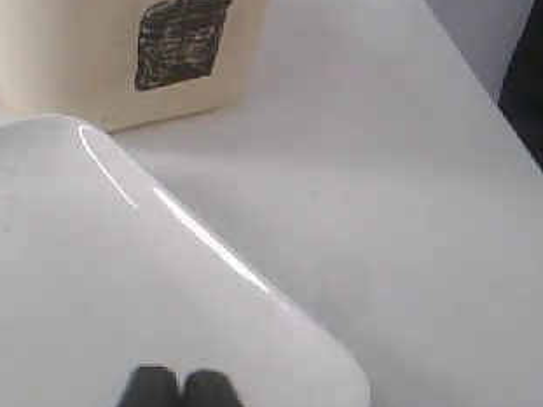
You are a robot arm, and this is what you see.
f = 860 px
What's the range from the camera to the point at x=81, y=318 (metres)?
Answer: 0.359
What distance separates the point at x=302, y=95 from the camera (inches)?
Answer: 22.4
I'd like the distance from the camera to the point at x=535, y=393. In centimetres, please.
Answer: 38.1
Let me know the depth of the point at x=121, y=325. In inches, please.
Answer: 14.1
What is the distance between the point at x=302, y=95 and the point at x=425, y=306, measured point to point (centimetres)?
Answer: 20.2
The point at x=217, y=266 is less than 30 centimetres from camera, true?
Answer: no
